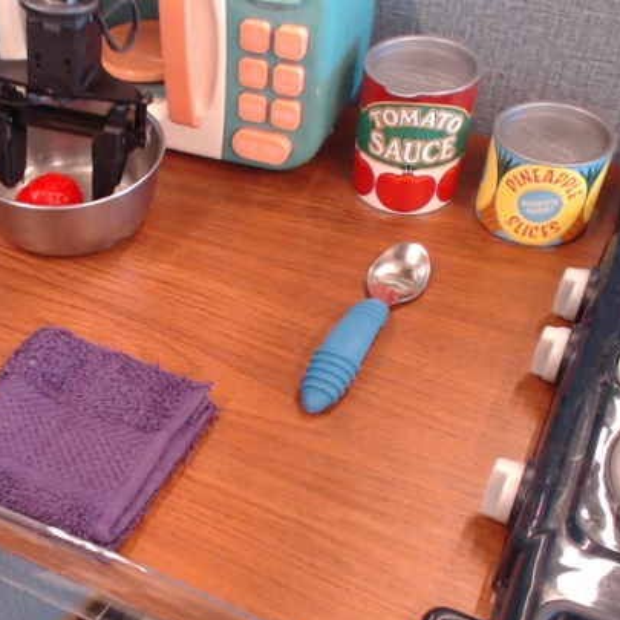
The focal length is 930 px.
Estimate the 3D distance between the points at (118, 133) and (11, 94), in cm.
7.1
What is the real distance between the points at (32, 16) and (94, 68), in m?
0.058
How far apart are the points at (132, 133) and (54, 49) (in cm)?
6.0
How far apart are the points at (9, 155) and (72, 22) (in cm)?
9.5
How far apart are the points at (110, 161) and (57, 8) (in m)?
0.085
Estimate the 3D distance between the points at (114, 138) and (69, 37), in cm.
5.7
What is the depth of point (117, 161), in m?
0.513
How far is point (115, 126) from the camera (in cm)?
50.4
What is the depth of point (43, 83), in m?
0.495
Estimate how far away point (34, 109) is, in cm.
51.5
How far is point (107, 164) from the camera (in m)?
0.515
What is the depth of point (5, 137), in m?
0.517
